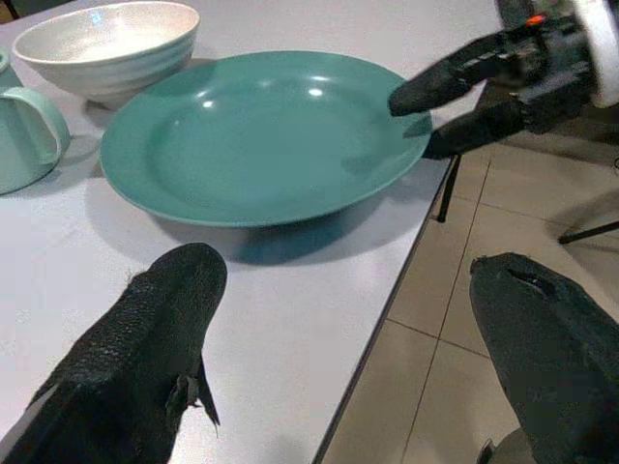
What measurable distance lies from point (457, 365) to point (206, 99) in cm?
77.4

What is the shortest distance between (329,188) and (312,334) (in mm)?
102

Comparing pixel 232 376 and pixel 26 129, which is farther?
pixel 26 129

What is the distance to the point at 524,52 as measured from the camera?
0.198m

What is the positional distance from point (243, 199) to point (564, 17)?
19.8cm

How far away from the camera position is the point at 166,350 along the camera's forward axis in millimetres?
68

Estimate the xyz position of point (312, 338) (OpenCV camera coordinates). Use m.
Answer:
(0.000, 0.050, 0.185)

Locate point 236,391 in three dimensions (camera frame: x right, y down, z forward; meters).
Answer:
(-0.033, 0.069, 0.170)

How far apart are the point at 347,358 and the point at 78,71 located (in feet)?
0.907

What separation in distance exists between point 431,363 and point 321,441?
0.776 metres

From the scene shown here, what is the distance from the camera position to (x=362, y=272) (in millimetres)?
209

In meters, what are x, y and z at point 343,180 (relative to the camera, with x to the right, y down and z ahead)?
(0.021, -0.034, 0.257)

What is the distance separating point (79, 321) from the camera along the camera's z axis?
0.657 ft

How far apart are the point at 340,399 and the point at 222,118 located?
238mm

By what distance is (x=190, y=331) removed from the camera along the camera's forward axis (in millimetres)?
76

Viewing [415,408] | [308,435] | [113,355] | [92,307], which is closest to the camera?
[113,355]

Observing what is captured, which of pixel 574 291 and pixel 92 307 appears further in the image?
pixel 92 307

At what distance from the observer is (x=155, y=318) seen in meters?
0.065

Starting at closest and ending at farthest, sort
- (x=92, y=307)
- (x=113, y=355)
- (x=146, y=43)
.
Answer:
1. (x=113, y=355)
2. (x=92, y=307)
3. (x=146, y=43)

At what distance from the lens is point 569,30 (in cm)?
19.2

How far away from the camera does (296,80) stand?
331 millimetres

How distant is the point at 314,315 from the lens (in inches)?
7.62

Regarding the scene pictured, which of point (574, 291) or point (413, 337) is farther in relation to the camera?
point (413, 337)
